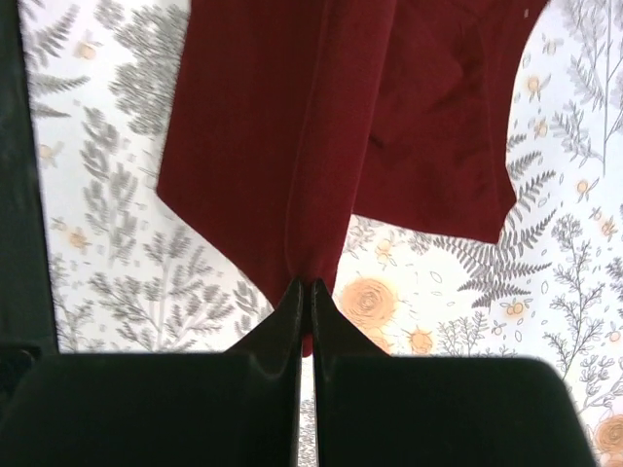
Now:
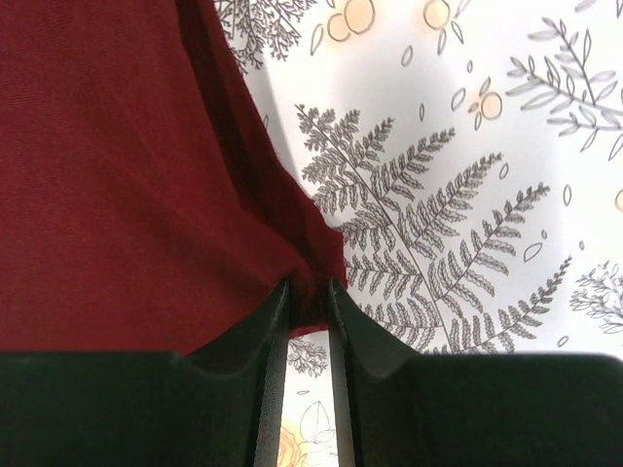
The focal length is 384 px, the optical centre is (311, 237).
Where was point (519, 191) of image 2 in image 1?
[544, 171]
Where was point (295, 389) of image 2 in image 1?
[403, 262]
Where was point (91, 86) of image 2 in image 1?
[390, 56]
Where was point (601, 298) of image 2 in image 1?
[563, 232]
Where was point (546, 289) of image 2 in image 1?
[543, 223]
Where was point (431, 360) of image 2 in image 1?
on the gripper
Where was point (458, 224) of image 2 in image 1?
[516, 180]
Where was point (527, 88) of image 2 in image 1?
[557, 127]
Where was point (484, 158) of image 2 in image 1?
[534, 152]
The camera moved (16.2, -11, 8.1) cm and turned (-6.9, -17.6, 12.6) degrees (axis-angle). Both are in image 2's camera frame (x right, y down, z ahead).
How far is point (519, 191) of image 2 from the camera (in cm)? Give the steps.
Same point in image 1: (544, 171)
Lens distortion: small
Corrected for the turn = (544, 171) rotated by (6.9, 17.6, -12.6) degrees = (730, 11)
Disparity in x = 730 - 519 = 211 px
Pixels from centre = 730 - 311 = 419 px
Depth = (focal length * move right - pixels from centre * move ahead) / disparity = (384 * 16.2 - 419 * 8.1) / 211 = (6220.8 - 3393.9) / 211 = 2826.9 / 211 = 13.4 cm
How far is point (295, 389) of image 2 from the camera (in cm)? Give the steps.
Same point in image 1: (403, 262)
Lens distortion: small
Corrected for the turn = (403, 262) rotated by (6.9, 17.6, -12.6) degrees = (540, 178)
Disparity in x = 540 - 295 = 245 px
Pixels from centre = 540 - 311 = 229 px
Depth = (focal length * move right - pixels from centre * move ahead) / disparity = (384 * 16.2 - 229 * 8.1) / 245 = (6220.8 - 1854.9) / 245 = 4365.9 / 245 = 17.8 cm
